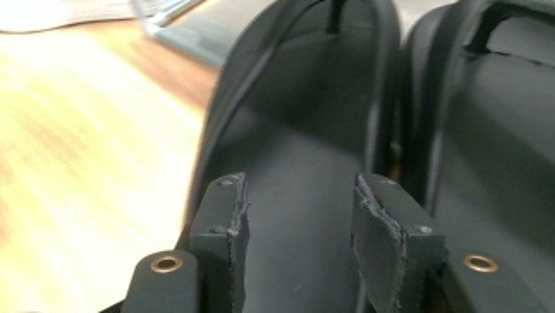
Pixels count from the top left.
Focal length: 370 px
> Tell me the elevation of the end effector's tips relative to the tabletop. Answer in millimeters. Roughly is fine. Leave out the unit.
83
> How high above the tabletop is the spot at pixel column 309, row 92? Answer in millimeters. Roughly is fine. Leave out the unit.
38
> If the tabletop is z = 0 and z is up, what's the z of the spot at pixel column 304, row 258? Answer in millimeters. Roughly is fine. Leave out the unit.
25
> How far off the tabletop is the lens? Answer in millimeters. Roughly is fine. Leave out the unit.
177
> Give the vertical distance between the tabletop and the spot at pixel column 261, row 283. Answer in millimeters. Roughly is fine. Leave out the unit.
21
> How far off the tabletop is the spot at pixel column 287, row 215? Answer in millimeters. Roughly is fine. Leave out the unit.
26
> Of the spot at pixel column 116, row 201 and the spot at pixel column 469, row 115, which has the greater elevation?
spot at pixel column 469, row 115
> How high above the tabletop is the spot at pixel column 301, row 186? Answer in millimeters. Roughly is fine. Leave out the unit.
29
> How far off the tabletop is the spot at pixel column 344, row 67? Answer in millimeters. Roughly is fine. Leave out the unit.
40
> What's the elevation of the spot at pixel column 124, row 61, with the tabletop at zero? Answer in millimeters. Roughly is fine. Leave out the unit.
0
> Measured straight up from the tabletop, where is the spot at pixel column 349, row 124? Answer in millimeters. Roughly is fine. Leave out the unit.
37
